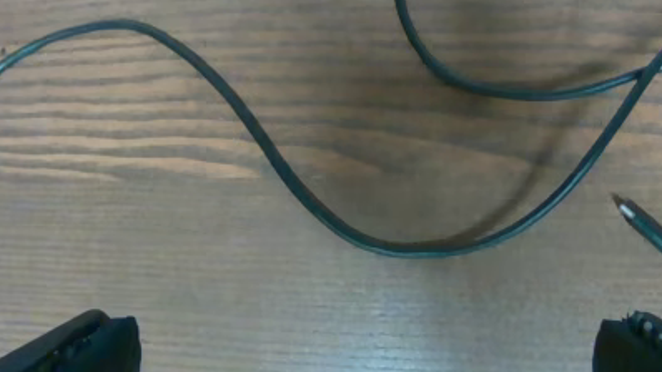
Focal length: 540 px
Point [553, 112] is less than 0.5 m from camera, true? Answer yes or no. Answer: yes
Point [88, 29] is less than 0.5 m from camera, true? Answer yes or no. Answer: yes
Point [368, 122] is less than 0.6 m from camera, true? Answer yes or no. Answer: yes
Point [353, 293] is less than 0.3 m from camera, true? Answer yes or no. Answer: yes
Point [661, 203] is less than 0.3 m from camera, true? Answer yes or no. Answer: yes
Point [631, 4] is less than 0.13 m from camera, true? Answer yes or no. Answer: no
